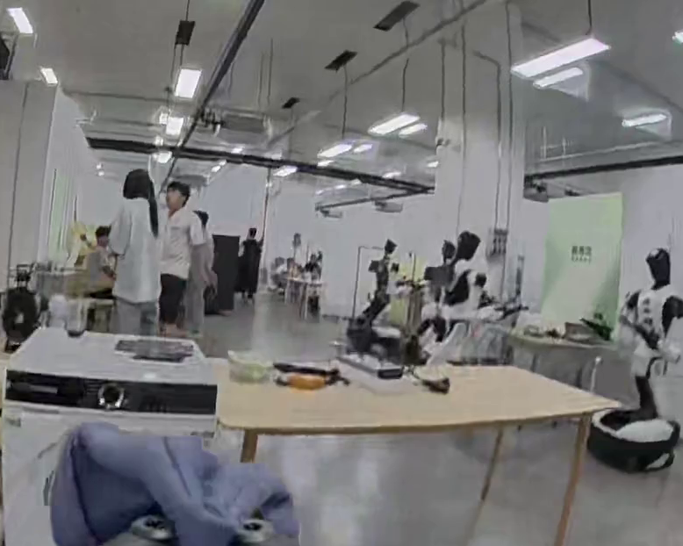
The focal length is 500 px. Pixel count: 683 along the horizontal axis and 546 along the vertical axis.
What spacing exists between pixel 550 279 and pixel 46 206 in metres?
6.030

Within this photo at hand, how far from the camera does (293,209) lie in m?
7.785

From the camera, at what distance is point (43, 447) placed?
1094mm

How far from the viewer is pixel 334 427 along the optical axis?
4.676 ft

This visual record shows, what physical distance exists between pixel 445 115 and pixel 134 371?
260.48 inches

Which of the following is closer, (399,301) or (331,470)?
(331,470)

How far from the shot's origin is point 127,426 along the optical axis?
1.183 meters

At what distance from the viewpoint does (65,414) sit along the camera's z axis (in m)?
1.113

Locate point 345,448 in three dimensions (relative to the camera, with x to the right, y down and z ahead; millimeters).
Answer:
(66, 1215, 3387)

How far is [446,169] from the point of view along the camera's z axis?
6971mm

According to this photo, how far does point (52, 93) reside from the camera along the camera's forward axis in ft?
17.080

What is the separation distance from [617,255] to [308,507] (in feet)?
11.860

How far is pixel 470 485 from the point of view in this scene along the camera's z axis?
2.883 m

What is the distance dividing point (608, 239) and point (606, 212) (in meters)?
0.254

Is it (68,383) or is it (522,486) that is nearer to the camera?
(68,383)

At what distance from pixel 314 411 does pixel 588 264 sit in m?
4.096

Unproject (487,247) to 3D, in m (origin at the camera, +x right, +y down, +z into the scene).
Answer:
(1.986, -0.344, 6.654)

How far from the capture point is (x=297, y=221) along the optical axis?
7801mm

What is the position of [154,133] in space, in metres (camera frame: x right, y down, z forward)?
(-3.185, -2.480, 8.064)

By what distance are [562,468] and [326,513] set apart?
1874 millimetres

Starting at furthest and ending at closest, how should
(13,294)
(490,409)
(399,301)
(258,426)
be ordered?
(399,301) → (13,294) → (490,409) → (258,426)

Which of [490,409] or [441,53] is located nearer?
[490,409]

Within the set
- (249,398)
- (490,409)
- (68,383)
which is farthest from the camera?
(490,409)
